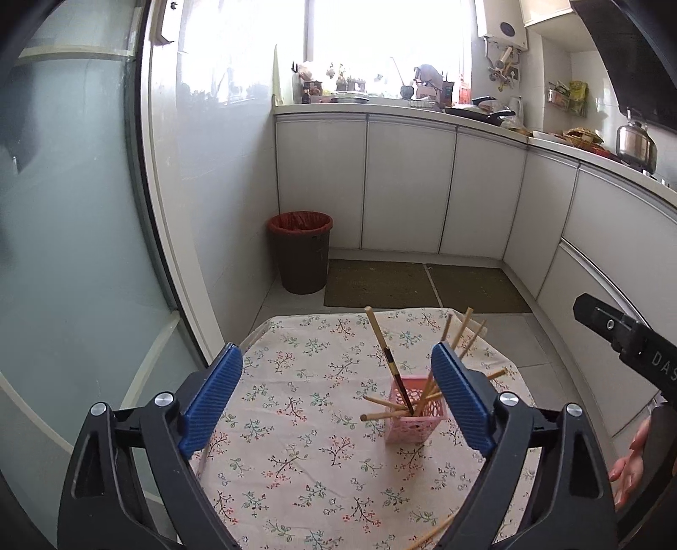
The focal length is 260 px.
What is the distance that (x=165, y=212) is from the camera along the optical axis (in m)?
0.278

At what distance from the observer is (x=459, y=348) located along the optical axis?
527 mm

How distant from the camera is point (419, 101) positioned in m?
1.250

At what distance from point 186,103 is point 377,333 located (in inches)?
23.27

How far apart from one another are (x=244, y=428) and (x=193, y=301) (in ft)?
0.754

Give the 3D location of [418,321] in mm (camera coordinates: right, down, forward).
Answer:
(187, 105, 587)

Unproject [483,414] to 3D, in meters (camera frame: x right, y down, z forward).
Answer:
(0.046, 0.043, 0.064)

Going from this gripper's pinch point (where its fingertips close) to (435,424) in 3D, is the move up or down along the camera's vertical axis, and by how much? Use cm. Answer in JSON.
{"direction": "down", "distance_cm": 17.6}

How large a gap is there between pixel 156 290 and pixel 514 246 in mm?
1463

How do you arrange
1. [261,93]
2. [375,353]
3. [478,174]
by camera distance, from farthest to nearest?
[478,174]
[261,93]
[375,353]

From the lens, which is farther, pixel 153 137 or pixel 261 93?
pixel 261 93

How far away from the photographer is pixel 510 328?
0.935 m

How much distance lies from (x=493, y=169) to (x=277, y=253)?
1.081 m

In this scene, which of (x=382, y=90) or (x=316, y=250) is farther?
(x=382, y=90)

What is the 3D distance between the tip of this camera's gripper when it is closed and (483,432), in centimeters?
8.4

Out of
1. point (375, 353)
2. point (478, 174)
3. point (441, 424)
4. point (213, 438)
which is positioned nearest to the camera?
point (213, 438)

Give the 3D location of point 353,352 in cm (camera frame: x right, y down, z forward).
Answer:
(3.0, 15.5, 52.3)

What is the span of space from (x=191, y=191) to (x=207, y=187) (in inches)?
2.87

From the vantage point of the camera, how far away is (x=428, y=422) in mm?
310

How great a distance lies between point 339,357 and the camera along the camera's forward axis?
51.3 cm

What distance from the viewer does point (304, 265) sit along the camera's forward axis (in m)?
1.056

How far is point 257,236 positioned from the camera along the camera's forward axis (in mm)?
969

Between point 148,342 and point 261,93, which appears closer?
point 148,342

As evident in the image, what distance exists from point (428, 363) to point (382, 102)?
1523 mm

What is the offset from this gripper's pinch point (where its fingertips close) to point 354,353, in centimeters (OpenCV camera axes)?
(3.4, 12.1, 39.1)

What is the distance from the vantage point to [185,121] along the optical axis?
41.9 centimetres

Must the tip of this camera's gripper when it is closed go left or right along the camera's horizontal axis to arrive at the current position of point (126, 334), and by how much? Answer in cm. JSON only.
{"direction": "left", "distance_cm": 25.4}
